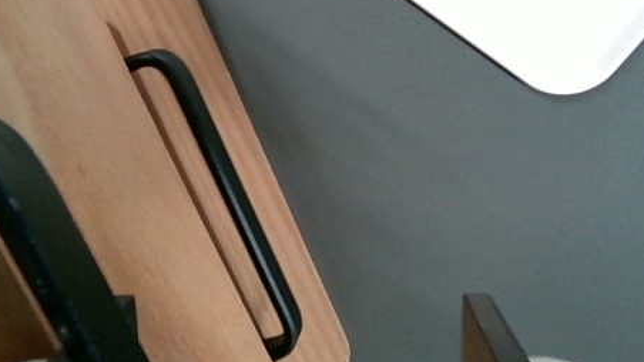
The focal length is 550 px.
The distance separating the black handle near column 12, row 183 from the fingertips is 8 cm.
